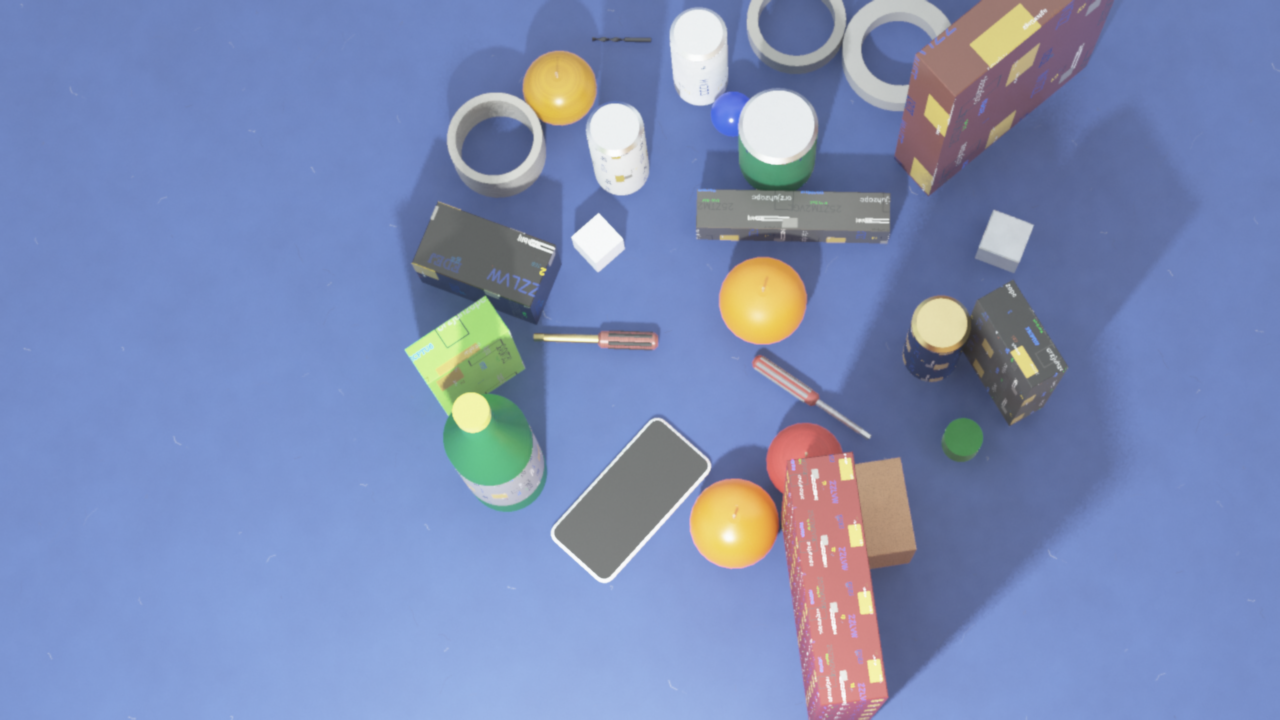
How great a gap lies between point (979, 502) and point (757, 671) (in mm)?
262

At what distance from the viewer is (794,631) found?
2147 mm

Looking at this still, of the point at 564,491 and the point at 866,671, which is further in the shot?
the point at 564,491

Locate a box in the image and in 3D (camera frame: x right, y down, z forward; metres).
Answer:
(832,589), at (0.153, 0.183, 1.834)

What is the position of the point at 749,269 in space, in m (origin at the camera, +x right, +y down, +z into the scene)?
(0.102, -0.085, 2.154)

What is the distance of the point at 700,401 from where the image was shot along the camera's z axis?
2.20 metres

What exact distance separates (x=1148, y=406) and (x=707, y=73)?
0.52 metres

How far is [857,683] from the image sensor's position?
1.82 meters

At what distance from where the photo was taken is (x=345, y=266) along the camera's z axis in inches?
88.33

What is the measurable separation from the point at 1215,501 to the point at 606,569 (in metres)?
0.57

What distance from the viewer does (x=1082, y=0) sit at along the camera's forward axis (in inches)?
78.19

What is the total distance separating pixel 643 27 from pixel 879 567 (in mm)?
582

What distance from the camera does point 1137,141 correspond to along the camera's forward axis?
2235 millimetres

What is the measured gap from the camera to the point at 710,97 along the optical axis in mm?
2241

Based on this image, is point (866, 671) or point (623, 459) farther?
point (623, 459)

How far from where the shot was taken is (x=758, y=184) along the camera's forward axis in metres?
2.22

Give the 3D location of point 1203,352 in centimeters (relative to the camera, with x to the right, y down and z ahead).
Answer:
(53.5, -0.7, 218.7)
